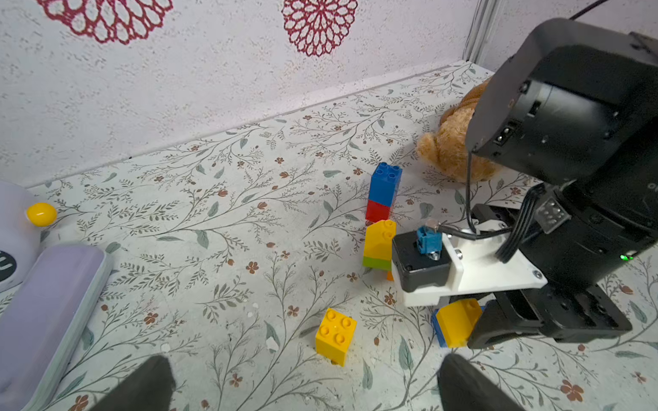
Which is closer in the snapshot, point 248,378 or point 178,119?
point 248,378

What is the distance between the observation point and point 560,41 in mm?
141

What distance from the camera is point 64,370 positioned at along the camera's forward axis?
0.909 feet

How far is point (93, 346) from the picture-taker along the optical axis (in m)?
0.297

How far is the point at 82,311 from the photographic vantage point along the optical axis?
29.7 cm

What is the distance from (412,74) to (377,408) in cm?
71.4

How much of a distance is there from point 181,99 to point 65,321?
38.8 centimetres

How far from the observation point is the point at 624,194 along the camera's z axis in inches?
6.40

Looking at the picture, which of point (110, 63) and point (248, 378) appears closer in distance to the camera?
point (248, 378)

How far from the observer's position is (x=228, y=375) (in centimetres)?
28.2

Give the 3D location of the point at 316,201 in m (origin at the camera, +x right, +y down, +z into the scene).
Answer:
(-0.023, -0.006, 0.440)

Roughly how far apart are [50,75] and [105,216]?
0.717 ft

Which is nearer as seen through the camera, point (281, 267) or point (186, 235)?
point (281, 267)

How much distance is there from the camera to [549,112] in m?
0.152

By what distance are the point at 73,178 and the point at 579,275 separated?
671mm

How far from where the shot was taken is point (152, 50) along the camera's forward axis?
46.0 centimetres

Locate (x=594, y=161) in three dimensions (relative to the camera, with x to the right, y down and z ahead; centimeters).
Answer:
(13.8, -2.1, 15.8)

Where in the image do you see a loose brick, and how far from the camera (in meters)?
(334, 334), 0.272 meters
